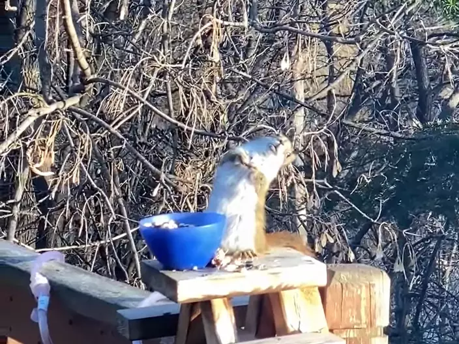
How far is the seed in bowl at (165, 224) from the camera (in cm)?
282.1
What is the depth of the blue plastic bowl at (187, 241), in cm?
277.3
